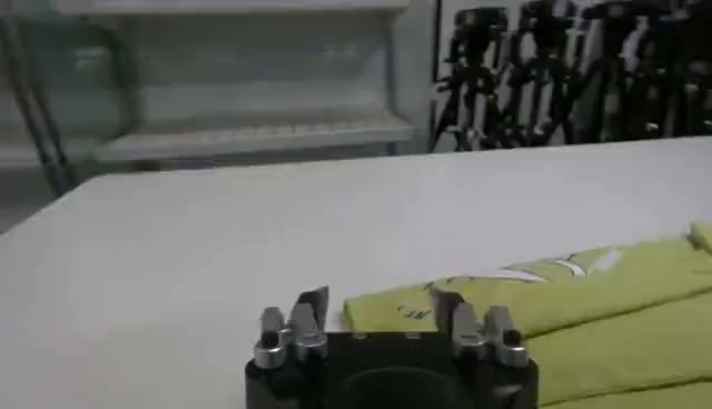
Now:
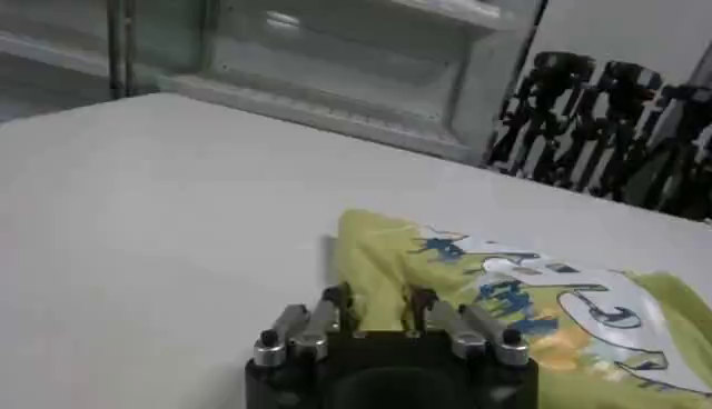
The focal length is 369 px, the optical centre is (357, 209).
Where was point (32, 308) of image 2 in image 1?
out of view
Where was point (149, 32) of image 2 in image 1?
[71, 106]
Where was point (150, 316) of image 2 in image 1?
out of view
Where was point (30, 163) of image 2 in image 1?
out of view
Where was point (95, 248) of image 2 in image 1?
out of view
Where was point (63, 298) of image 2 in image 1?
out of view
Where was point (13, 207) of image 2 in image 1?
out of view
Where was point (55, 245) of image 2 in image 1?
out of view
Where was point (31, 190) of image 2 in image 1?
out of view
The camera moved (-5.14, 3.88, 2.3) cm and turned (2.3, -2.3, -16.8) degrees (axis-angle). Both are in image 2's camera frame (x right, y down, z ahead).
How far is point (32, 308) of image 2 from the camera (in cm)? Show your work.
Same point in image 1: out of view, so can't triangulate
Depth ≈ 15.4 cm
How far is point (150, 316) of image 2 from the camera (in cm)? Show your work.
Same point in image 1: out of view, so can't triangulate
Depth ≈ 16.5 cm
